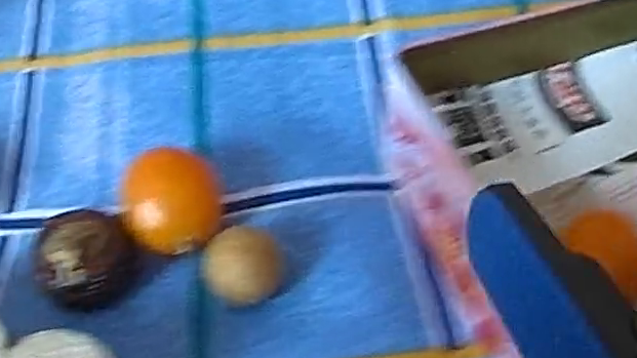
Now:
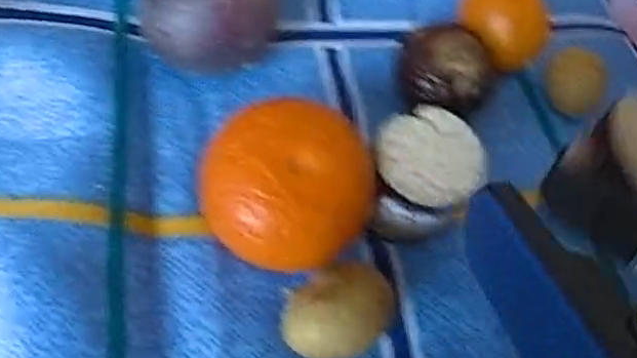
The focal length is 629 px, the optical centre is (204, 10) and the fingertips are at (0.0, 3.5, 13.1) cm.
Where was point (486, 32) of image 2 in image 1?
[133, 217]
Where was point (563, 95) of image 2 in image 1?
[222, 281]
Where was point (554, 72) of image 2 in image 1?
[215, 255]
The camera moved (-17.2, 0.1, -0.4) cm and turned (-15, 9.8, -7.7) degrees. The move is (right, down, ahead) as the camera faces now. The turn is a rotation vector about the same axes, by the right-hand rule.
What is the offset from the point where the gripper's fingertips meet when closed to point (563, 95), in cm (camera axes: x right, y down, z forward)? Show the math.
In image 1: (222, 281)
Lens distortion: too large to triangulate
Estimated depth ≈ 20.4 cm
Right of the camera ≈ 13.3 cm
Down from the camera ≈ 3.2 cm
Offset = (right, down, depth) - fingertips = (13.3, 3.2, 20.4) - (0.0, 3.5, 13.1) = (13.3, -0.3, 7.3) cm
If I closed now, would that point be between the fingertips? no
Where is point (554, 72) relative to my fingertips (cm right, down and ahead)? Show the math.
In image 1: (215, 255)
Lens distortion: too large to triangulate
Estimated depth ≈ 20.9 cm
Right of the camera ≈ 13.1 cm
Down from the camera ≈ 2.3 cm
Offset = (right, down, depth) - fingertips = (13.1, 2.3, 20.9) - (0.0, 3.5, 13.1) = (13.1, -1.2, 7.8) cm
If I closed now, would that point be between the fingertips? no
